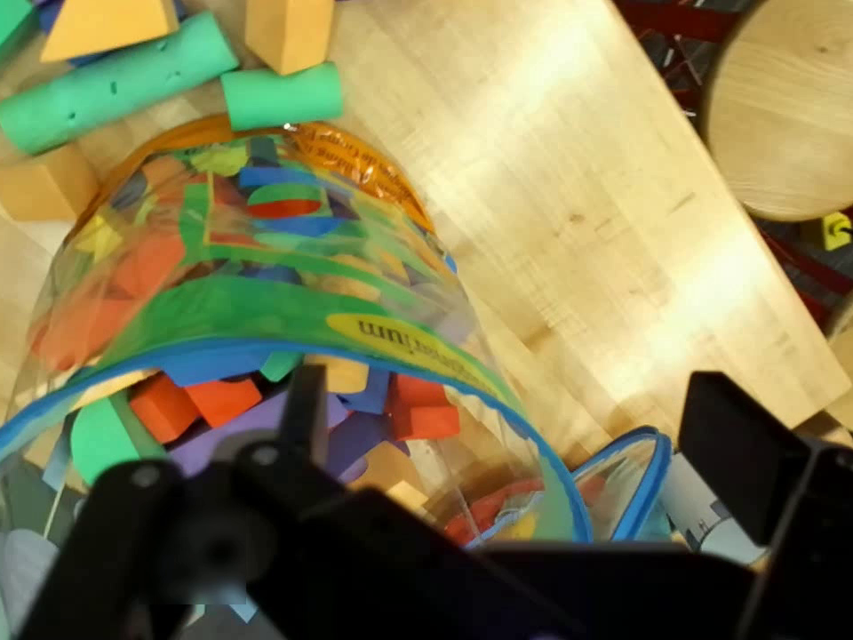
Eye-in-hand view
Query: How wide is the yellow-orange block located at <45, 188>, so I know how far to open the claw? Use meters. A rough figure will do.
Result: 0.04 m
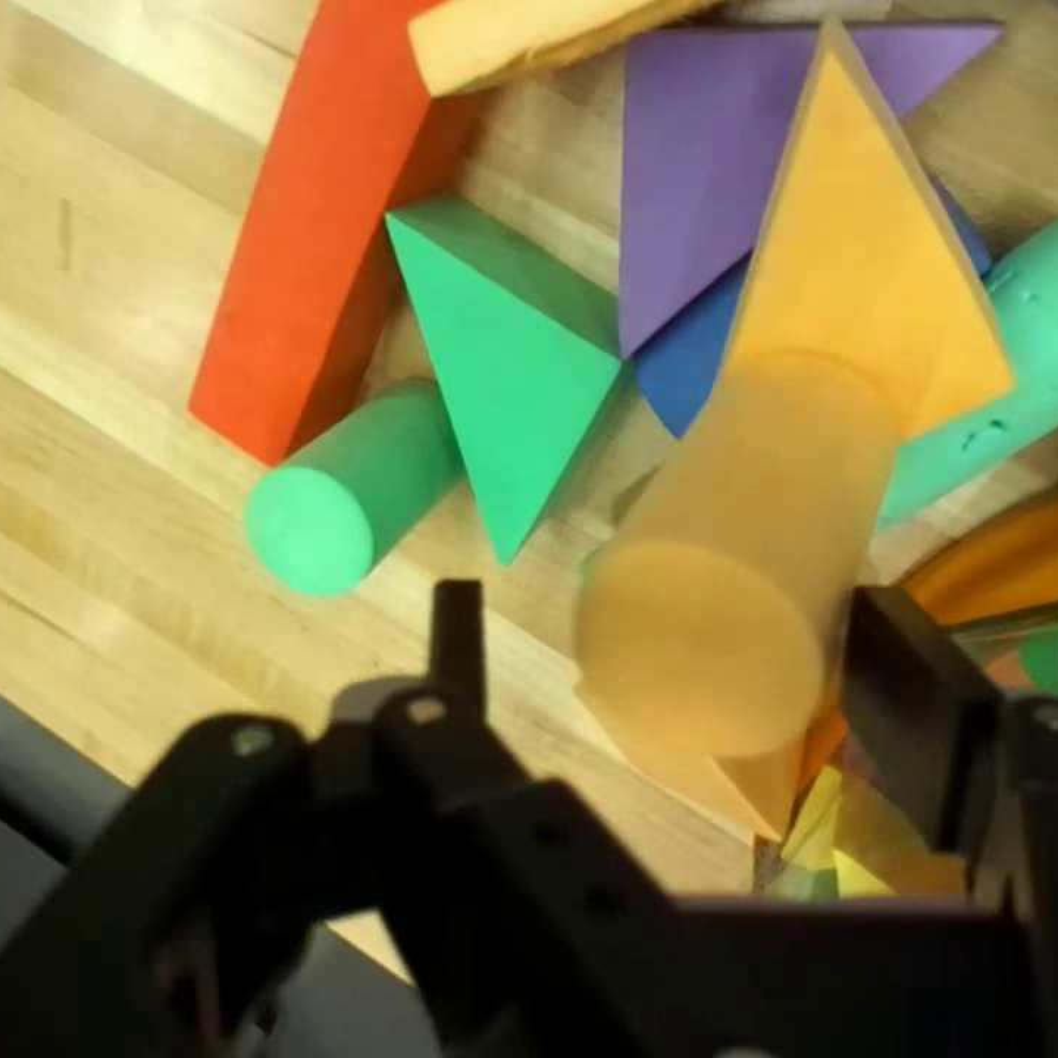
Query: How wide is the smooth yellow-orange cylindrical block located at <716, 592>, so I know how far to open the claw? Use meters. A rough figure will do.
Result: 0.04 m
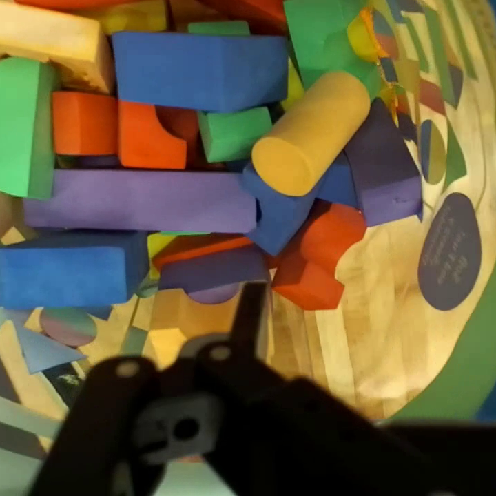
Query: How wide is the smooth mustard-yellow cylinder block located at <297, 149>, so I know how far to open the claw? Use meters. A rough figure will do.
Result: 0.04 m
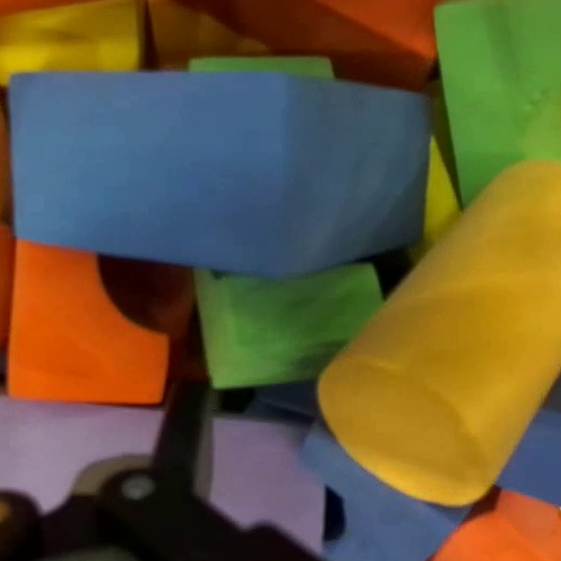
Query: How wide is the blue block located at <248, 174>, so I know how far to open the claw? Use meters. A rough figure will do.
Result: 0.04 m
